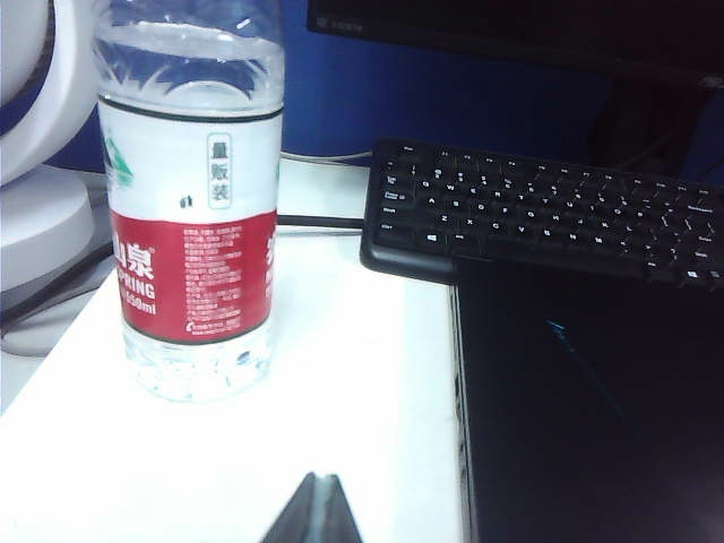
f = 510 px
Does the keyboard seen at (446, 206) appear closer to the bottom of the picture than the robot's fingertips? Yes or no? No
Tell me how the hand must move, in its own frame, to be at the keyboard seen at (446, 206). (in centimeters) Right by 6.2 centimeters, down by 6.3 centimeters, forward by 29.7 centimeters
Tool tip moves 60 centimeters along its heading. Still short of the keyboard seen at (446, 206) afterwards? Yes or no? No
